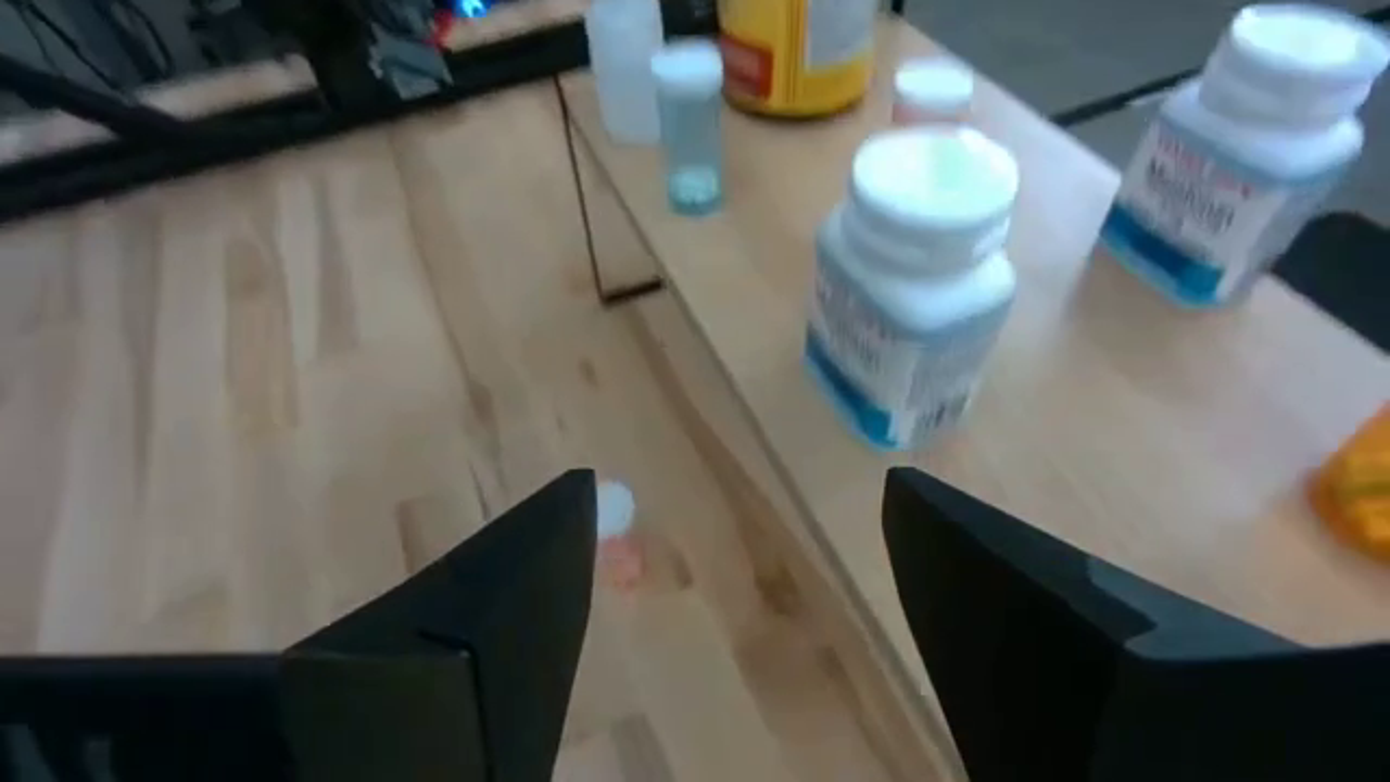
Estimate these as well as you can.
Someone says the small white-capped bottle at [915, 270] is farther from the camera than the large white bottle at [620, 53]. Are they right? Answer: no
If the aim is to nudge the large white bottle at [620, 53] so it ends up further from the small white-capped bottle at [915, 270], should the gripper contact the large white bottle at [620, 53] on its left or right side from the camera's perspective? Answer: right
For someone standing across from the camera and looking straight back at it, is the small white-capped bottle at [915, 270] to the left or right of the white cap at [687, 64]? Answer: left
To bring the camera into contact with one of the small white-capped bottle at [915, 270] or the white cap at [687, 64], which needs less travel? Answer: the small white-capped bottle
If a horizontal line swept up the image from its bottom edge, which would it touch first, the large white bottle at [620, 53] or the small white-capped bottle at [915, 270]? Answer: the small white-capped bottle
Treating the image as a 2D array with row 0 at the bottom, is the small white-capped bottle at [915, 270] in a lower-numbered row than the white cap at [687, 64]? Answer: yes
